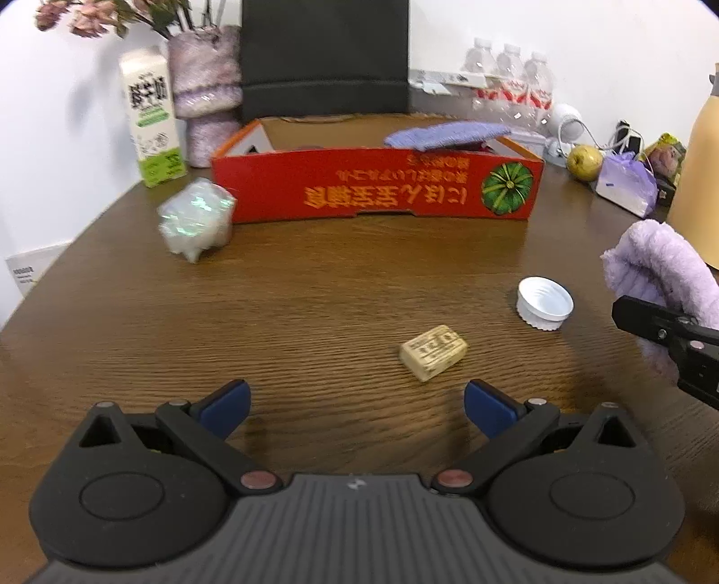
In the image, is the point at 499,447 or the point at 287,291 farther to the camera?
the point at 287,291

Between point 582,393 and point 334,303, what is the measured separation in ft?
0.545

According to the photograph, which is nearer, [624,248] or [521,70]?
[624,248]

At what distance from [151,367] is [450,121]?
500 mm

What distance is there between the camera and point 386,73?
410 mm

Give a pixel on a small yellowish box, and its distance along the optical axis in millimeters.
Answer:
(434,352), 170 millimeters

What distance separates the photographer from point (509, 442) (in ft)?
0.236

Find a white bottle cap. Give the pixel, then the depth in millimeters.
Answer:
(544,302), 196 millimeters

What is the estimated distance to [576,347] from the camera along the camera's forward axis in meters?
0.185

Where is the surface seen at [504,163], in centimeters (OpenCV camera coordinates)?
(14.0, -13.0, 27.9)

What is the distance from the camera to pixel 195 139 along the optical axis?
454 mm

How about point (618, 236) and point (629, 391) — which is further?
point (618, 236)

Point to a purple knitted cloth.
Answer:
(444, 135)

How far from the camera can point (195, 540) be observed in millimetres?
39

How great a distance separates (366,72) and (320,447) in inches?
18.97

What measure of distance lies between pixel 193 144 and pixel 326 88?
9.19 inches

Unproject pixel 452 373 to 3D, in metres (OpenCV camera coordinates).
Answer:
(0.051, 0.040, 0.174)

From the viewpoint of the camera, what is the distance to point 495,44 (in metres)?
0.454

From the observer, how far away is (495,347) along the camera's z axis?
18.8 cm

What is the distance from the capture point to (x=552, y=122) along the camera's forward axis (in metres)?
0.508
